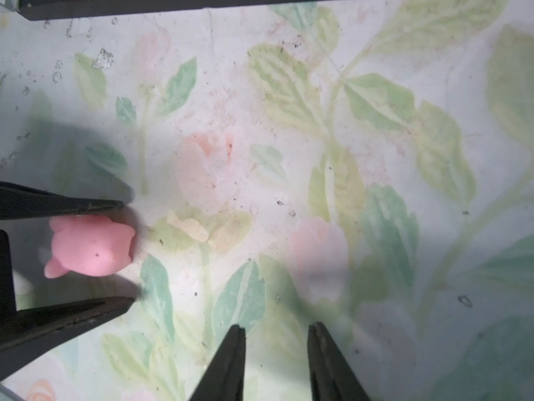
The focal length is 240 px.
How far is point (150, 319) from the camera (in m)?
0.141
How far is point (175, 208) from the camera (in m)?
0.140
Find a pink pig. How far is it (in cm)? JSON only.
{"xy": [91, 241], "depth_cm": 12.8}
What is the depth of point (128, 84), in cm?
15.2
